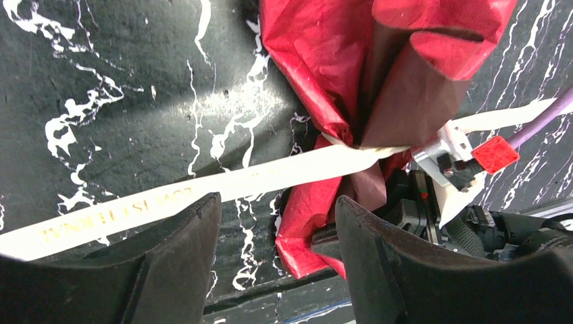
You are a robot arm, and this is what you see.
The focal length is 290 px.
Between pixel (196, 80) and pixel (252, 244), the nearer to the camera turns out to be pixel (196, 80).
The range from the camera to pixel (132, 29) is 17.9 cm.
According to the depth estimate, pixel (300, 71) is 19.9 cm from the camera.
